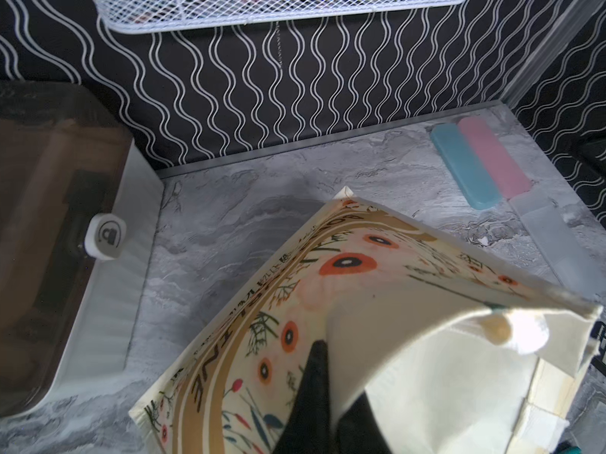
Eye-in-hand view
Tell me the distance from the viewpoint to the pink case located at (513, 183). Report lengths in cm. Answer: 58.3cm.
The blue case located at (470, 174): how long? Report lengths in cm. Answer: 22.1cm.
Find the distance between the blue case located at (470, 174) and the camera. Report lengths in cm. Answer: 57.8cm.
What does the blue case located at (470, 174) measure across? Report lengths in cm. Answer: 7.6cm.
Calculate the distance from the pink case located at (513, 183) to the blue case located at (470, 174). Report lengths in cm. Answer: 10.3cm.
